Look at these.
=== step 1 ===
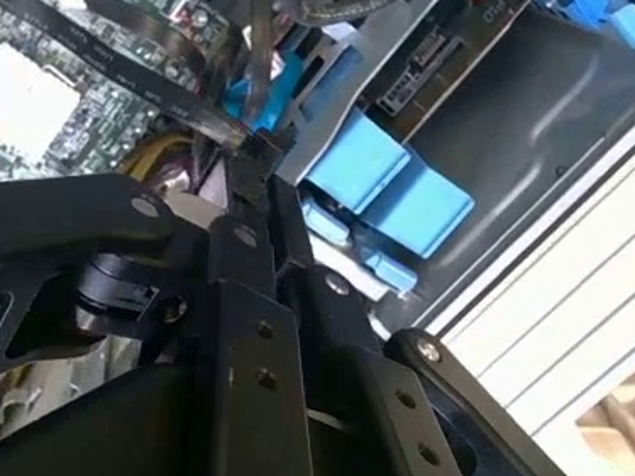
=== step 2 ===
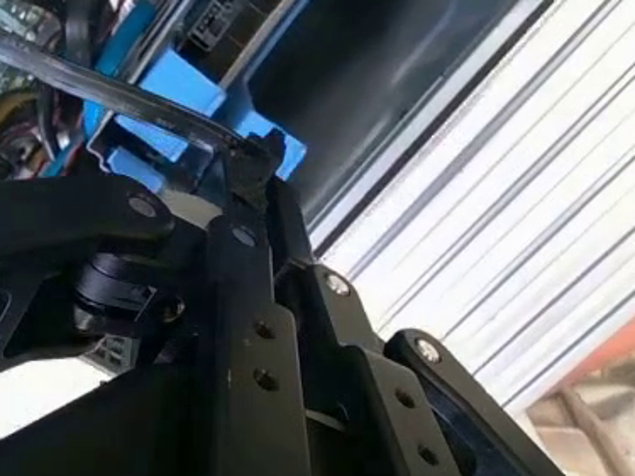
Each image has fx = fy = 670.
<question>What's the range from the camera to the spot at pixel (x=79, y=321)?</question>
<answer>The camera is 10.1 cm from the spot at pixel (x=79, y=321).</answer>
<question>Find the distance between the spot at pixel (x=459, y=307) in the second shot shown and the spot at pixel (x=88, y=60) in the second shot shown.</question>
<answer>That's roughly 29.9 cm.</answer>
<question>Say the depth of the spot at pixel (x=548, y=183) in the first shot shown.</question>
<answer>I'd say 23.2 cm.</answer>
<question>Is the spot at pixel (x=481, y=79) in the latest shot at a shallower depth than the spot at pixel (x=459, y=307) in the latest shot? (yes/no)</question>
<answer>Yes.</answer>
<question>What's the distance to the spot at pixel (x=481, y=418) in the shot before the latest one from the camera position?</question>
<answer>Its depth is about 10.8 cm.</answer>
